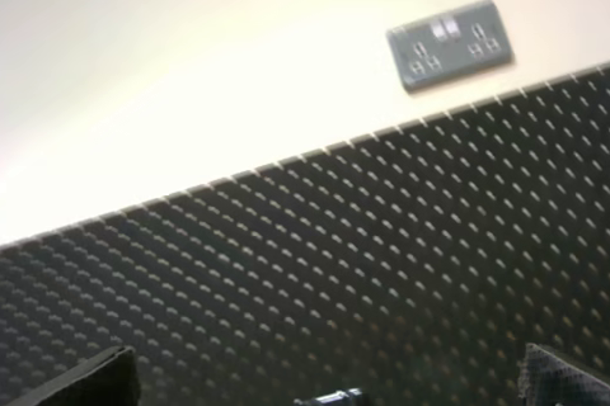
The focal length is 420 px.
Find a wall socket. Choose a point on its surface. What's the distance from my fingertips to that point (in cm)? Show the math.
Where the fingertips would meet: at (330, 352), depth ≈ 9.9 cm
Wall socket: at (449, 43), depth ≈ 44.8 cm
Ahead = object depth - fingertip depth = 44.8 - 9.9 = 34.9 cm
Right of the fingertips ≈ 12.9 cm
Down from the fingertips ≈ -22.7 cm
Distance = √(ahead² + right² + down²) = √(34.9² + 12.9² + (-22.7)²) = 43.6 cm
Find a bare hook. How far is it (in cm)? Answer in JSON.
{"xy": [331, 402], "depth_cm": 38.3}
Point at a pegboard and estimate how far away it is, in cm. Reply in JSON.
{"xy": [459, 246], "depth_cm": 39.9}
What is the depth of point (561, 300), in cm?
38.0
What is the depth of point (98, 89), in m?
0.491
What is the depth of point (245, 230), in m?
0.427
